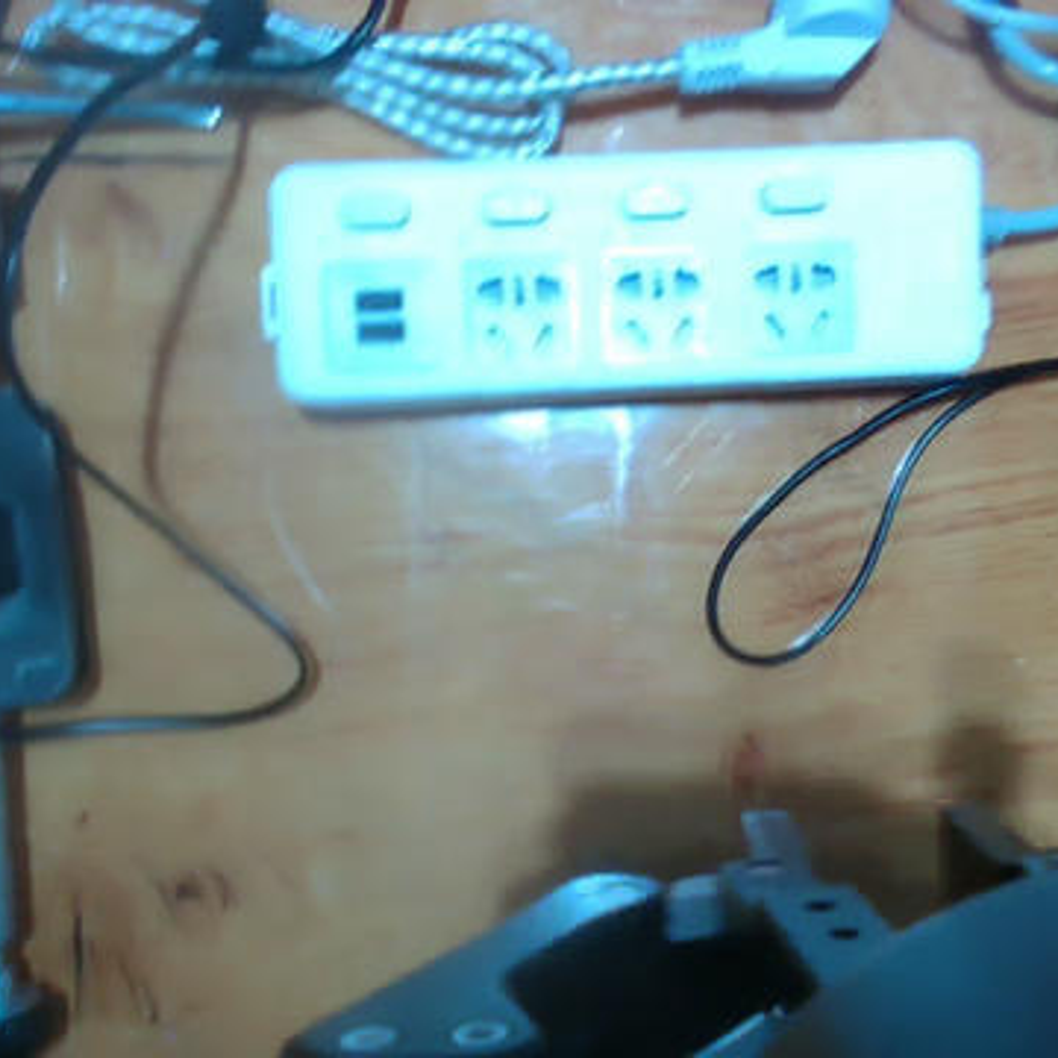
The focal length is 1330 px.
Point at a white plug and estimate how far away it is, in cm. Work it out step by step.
Pixel: (803, 54)
Opposite edges: (686, 47), (874, 47)
Apparent span = 874 - 686 = 188 px
Actual span ~ 5.8 cm
Distance = focal length * actual span / apparent span = 1330 * 5.8 / 188 = 41.0 cm
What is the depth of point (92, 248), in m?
0.423
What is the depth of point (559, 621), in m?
0.430
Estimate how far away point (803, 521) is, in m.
0.433
